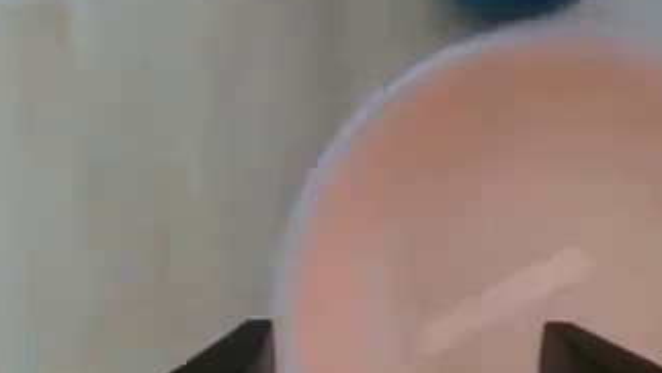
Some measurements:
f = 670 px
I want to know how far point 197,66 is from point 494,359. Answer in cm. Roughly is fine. I'd say 18 cm.
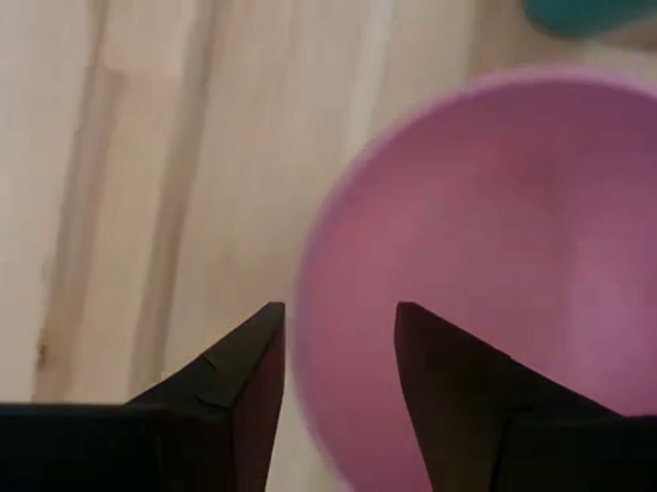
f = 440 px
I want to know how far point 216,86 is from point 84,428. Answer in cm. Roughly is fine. I'd say 19 cm.
